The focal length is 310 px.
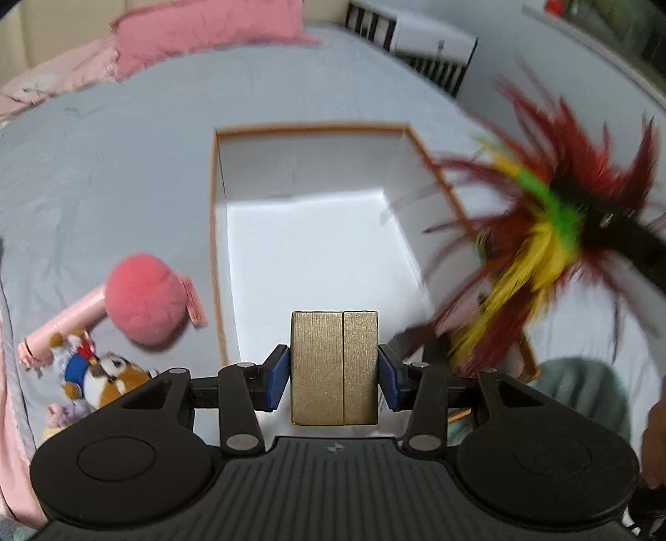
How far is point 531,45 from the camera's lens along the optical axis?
2.852 feet

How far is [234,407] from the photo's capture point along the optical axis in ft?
0.24

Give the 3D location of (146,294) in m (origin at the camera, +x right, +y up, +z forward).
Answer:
(-0.161, -0.014, 0.232)

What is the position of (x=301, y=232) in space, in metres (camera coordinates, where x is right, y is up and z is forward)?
(-0.040, 0.054, 0.369)

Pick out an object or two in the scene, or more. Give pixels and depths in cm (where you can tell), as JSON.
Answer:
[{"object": "pink tube", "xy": [63, 325]}, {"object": "small plush toy", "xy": [96, 371], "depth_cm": 19.8}, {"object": "gold rectangular box", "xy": [334, 368], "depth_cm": 13.8}, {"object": "feather toy", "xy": [545, 233]}, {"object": "pink pompom", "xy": [144, 300], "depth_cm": 23.0}]

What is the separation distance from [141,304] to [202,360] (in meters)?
0.09

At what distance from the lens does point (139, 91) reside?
554mm

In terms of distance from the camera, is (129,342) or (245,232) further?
(245,232)

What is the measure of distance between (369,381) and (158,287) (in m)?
0.20

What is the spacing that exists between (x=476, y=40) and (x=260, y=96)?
1.18 metres

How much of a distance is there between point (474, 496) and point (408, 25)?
4.387ft

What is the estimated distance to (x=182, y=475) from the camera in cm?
4.6

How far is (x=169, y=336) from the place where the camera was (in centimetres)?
28.4

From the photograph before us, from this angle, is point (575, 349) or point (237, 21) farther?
point (237, 21)

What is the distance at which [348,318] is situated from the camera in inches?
5.69

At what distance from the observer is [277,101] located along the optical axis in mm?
557

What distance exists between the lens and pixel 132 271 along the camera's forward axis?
0.23m
